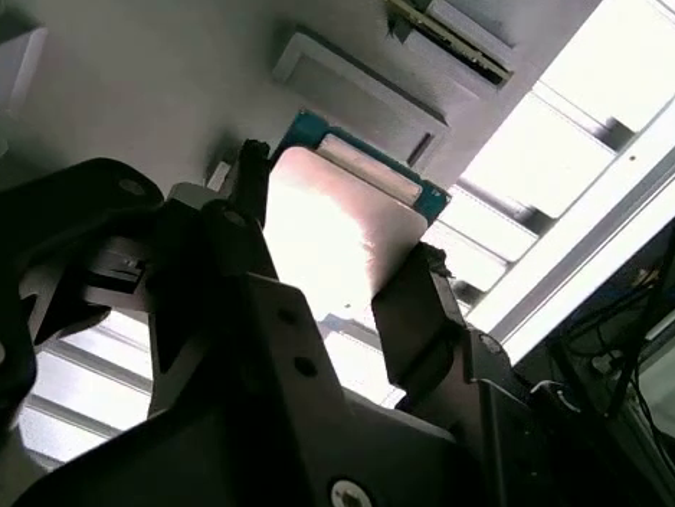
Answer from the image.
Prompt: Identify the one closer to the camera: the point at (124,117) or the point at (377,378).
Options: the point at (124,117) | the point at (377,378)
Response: the point at (124,117)

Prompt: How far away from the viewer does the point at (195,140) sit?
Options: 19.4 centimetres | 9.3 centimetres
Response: 19.4 centimetres

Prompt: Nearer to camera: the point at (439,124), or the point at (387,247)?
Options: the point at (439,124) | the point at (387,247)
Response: the point at (387,247)

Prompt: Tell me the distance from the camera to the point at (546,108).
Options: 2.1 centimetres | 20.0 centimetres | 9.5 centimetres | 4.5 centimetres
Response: 20.0 centimetres

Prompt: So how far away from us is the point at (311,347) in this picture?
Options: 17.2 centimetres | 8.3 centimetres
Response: 8.3 centimetres

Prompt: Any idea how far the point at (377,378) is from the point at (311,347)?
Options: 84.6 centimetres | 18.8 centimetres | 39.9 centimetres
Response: 18.8 centimetres

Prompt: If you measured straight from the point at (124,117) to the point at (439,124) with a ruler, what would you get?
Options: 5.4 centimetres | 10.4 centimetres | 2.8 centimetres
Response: 10.4 centimetres

